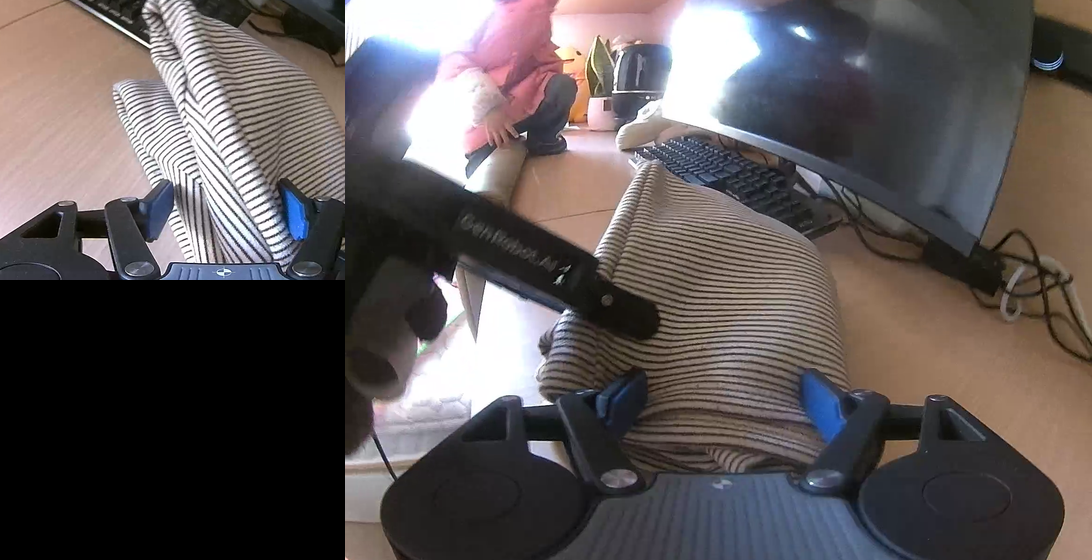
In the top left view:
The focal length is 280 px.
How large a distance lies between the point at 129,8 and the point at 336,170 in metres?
0.247

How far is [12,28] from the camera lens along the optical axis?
9.80 inches

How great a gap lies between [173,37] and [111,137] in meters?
0.088

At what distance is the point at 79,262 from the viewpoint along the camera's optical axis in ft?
0.222

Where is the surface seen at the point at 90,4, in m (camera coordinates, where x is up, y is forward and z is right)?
(0.144, 0.279, -0.095)

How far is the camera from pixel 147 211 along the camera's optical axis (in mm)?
110

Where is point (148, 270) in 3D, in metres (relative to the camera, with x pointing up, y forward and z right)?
(-0.032, 0.066, -0.007)

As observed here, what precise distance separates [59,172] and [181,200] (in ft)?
0.280

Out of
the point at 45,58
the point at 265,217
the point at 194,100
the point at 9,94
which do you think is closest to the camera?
the point at 265,217

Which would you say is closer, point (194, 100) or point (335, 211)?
point (335, 211)

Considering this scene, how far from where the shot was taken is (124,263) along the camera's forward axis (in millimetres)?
69

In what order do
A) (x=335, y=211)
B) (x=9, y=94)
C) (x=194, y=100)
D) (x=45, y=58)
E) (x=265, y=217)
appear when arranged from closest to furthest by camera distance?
(x=335, y=211) → (x=265, y=217) → (x=194, y=100) → (x=9, y=94) → (x=45, y=58)

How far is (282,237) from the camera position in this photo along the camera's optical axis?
0.376ft

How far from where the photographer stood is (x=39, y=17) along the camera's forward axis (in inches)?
10.59

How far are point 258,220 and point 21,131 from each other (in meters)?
0.167

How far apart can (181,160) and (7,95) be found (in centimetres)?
15.4

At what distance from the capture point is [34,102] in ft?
0.671

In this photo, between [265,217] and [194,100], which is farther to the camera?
[194,100]

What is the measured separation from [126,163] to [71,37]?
15.2 cm

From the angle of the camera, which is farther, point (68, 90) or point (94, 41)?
point (94, 41)

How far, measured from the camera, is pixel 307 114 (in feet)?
0.571

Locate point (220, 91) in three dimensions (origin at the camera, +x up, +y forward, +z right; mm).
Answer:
(23, 133, 23)

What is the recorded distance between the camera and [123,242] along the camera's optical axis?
0.080 m
